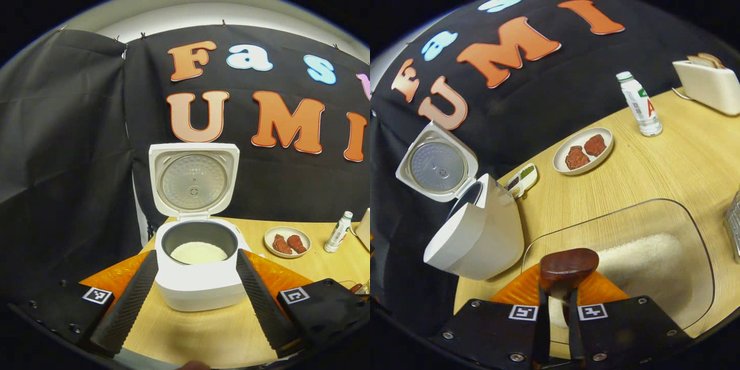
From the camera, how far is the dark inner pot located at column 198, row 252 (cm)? 48.8
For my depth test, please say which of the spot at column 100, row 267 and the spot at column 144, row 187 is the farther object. spot at column 144, row 187
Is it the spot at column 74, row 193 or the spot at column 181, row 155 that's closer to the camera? spot at column 181, row 155
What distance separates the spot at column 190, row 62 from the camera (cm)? 66.0
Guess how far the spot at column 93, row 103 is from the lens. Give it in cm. 64.4
